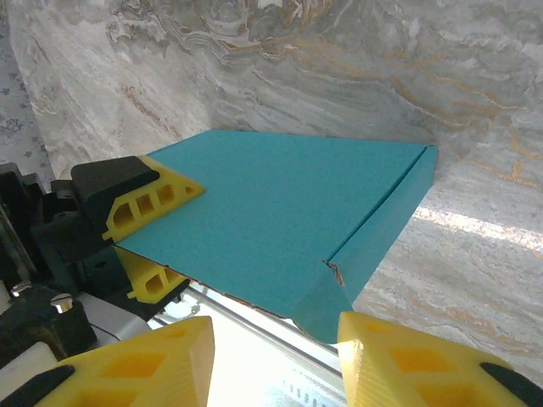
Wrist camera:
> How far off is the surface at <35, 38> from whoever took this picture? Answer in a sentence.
The picture puts the surface at <35, 38> at a depth of 46.7 cm.
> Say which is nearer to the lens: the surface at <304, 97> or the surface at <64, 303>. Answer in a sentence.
Weighing the surface at <304, 97> against the surface at <64, 303> for camera distance, the nearer is the surface at <64, 303>.
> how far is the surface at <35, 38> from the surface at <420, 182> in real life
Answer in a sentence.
Measured in 3D, the distance from the surface at <420, 182> to the surface at <35, 38> is 55.4 cm.
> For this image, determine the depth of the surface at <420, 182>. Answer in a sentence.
From where the picture was taken, the surface at <420, 182> is about 18.2 cm away.
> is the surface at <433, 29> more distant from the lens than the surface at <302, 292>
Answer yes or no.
yes
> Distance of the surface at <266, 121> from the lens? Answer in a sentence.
The range from the camera to the surface at <266, 121> is 27.2 cm.
